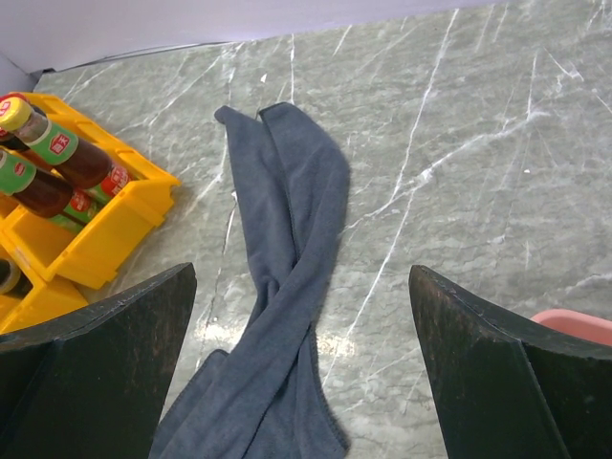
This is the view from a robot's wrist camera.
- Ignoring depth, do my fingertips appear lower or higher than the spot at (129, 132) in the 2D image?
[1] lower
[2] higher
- 1
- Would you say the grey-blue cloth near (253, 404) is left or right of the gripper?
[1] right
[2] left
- 2
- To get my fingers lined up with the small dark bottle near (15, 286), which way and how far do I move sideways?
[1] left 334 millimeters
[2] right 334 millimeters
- 1
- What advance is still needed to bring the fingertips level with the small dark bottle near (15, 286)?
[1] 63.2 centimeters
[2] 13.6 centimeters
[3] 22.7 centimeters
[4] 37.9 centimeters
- 2
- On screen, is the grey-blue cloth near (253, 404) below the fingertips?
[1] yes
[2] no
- 1
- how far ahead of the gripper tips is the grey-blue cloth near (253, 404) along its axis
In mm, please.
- 14 millimeters
